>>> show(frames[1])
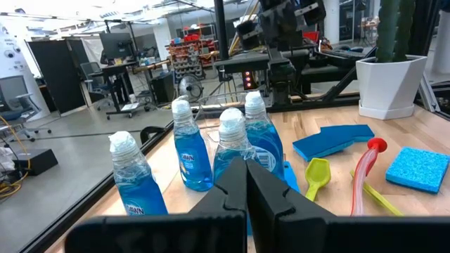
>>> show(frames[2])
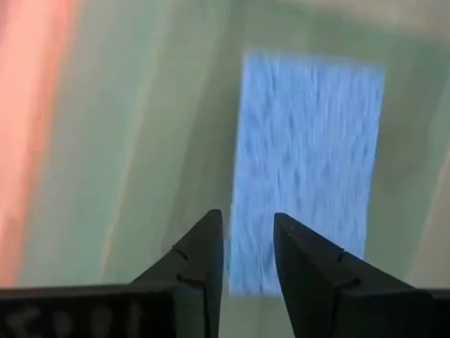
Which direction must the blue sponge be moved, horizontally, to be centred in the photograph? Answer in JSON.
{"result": "left"}
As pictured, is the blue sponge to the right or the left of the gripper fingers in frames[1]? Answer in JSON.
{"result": "right"}
